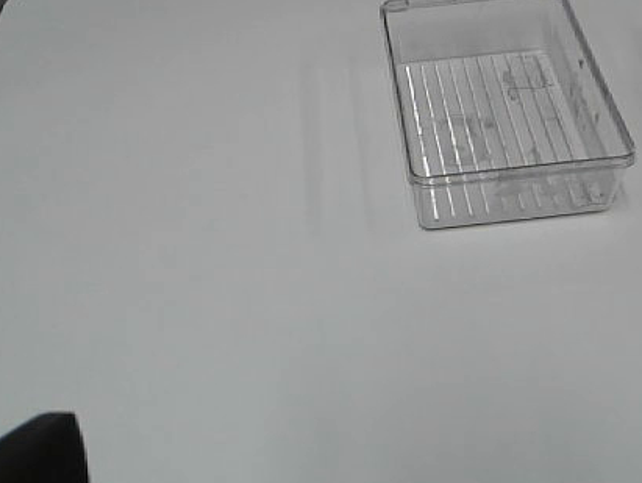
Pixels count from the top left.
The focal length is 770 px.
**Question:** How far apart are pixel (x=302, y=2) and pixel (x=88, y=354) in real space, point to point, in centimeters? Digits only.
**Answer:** 36.3

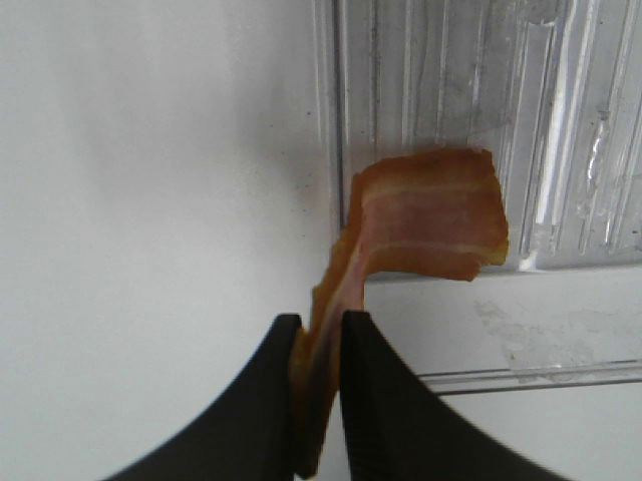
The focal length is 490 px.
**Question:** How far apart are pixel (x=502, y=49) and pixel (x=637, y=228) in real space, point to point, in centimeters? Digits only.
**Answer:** 8.7

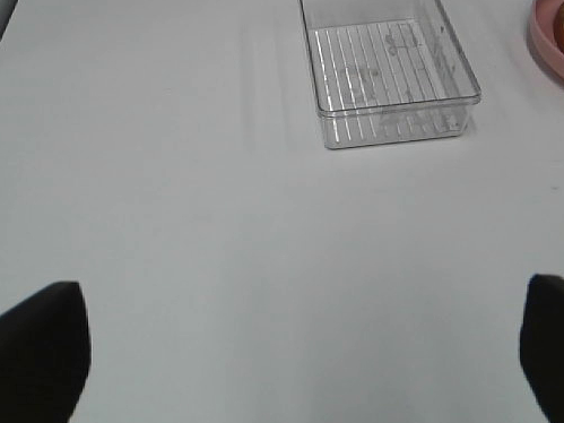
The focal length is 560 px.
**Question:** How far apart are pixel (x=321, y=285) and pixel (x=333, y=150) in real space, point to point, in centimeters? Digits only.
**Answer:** 13.1

